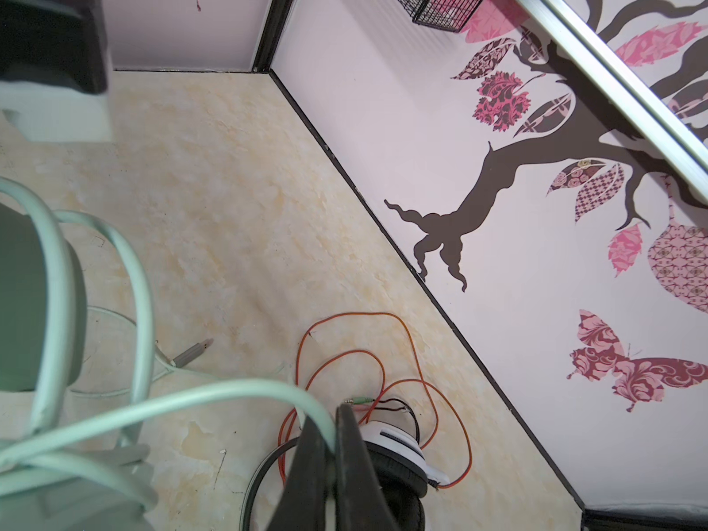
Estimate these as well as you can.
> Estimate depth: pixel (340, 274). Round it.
Approximately 55 cm
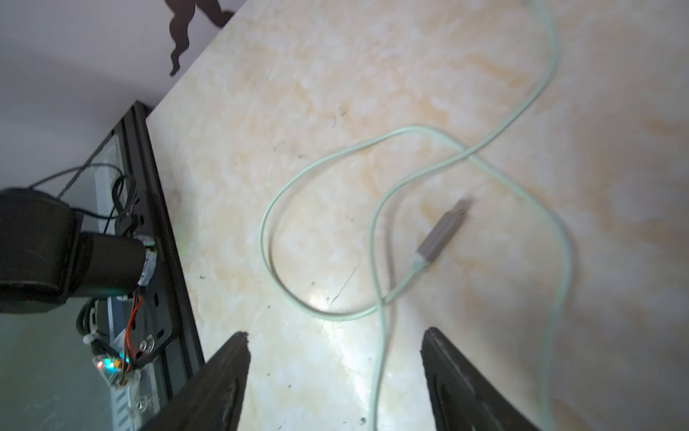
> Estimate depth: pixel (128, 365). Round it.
Approximately 25 cm
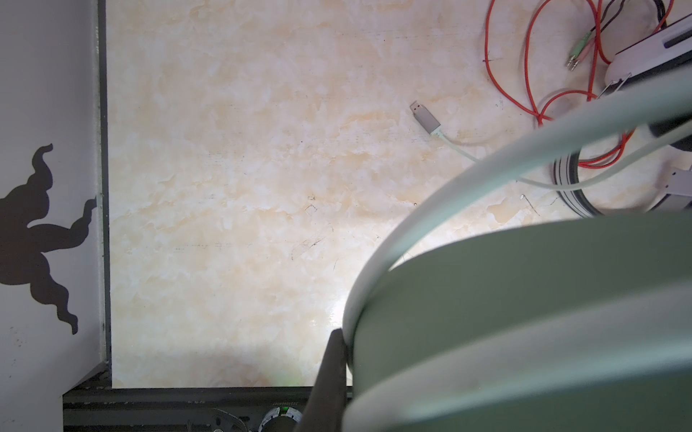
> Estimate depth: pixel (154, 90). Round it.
Approximately 34 cm
